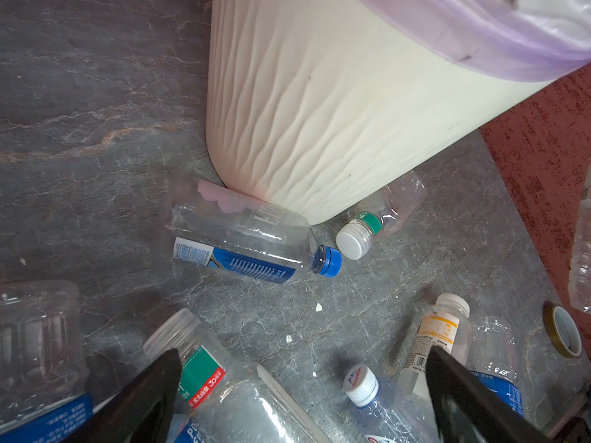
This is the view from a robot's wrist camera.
Which of these is closer to the viewer: the point at x=232, y=155 or the point at x=160, y=103?
The point at x=232, y=155
Which of these is closer to the viewer: the point at x=458, y=312 or the point at x=195, y=233?
The point at x=195, y=233
Which of these is closer to the viewer: the point at x=361, y=348 or the point at x=384, y=129?
The point at x=384, y=129
How much distance separates the camera from the point at x=303, y=303 (inches)?
Approx. 11.2 inches
Distance, the point at x=195, y=233 to the point at x=384, y=129 (inches)?
Approx. 6.2 inches
